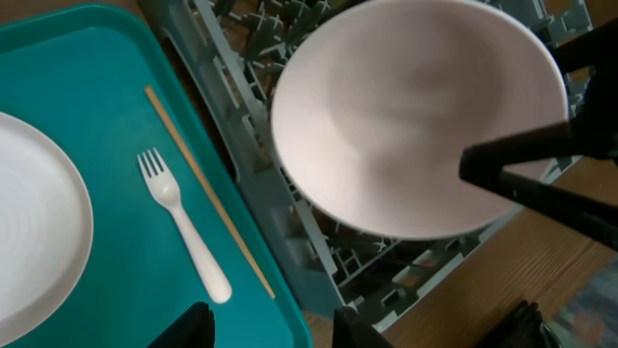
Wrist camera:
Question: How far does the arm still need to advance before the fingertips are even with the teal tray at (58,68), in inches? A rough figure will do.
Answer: 10 in

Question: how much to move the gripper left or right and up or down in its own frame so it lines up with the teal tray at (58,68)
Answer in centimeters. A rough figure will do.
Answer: left by 19 cm and up by 4 cm

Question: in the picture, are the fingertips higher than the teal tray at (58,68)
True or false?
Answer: false

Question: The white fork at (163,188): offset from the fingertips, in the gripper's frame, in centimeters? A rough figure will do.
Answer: left by 10 cm, down by 6 cm and forward by 22 cm

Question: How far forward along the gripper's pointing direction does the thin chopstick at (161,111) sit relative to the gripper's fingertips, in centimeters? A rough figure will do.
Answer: 26 cm

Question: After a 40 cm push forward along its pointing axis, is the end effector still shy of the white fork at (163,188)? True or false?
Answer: false

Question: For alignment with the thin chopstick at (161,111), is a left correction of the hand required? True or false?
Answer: true

